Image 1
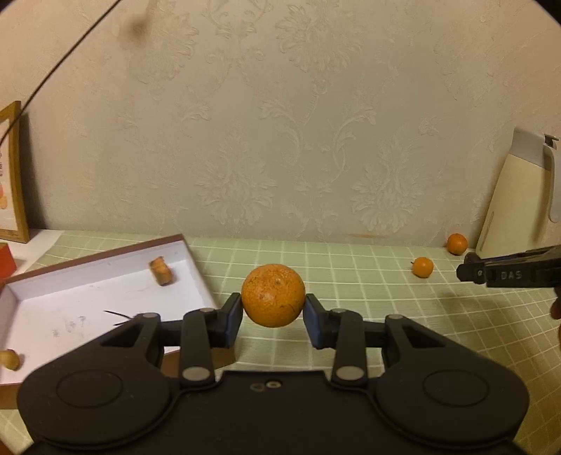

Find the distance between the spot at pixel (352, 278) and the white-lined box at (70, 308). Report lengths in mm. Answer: approximately 404 millimetres
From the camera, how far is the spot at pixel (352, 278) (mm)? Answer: approximately 359 millimetres
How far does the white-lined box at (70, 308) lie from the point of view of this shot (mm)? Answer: approximately 270 millimetres
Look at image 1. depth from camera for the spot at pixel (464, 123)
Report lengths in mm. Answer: approximately 342 millimetres
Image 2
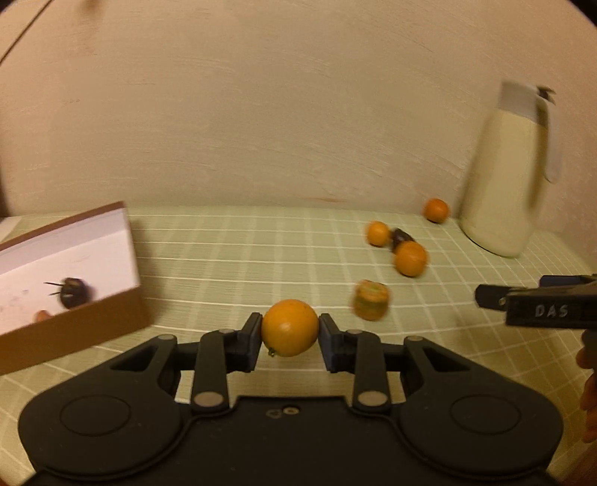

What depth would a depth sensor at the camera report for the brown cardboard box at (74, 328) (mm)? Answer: approximately 173 millimetres
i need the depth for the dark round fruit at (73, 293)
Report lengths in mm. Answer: approximately 216 millimetres
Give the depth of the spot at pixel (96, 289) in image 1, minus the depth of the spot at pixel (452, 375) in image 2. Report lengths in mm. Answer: 245 millimetres
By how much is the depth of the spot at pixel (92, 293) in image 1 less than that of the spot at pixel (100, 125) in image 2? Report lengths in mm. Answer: 51 millimetres
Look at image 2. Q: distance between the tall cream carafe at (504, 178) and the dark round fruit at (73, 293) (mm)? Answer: approximately 551 millimetres
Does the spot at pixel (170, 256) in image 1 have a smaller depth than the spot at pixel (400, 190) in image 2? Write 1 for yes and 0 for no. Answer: 1
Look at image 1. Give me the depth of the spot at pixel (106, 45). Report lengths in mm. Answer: approximately 305 millimetres
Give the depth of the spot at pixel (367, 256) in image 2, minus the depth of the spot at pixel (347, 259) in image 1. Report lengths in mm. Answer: -70 millimetres
